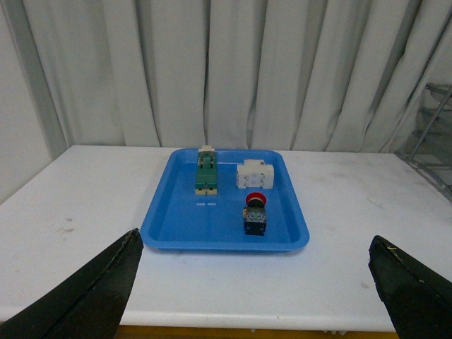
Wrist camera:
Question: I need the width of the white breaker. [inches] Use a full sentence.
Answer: The real-world width of the white breaker is close to 3.0 inches.

